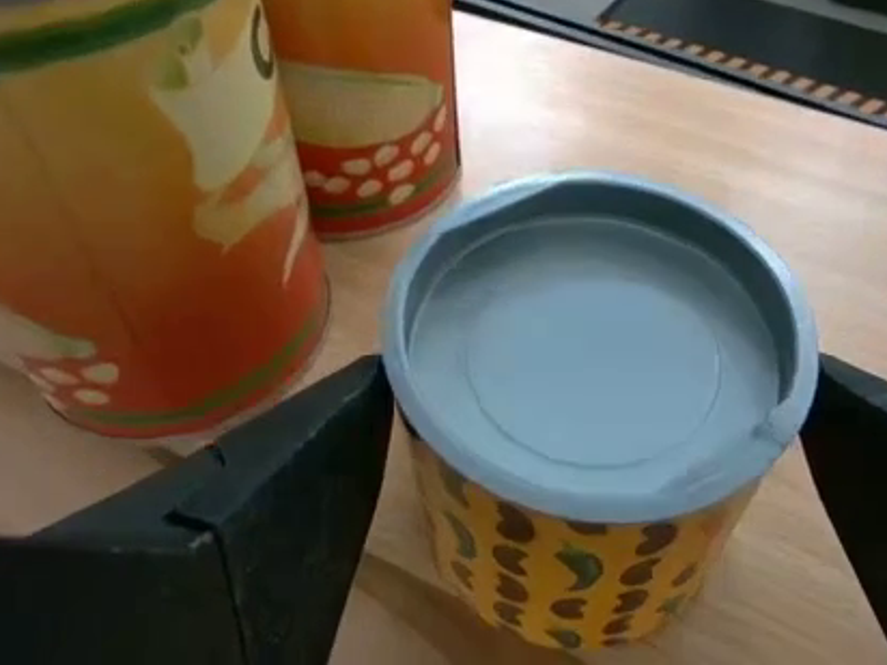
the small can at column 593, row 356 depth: 11 cm
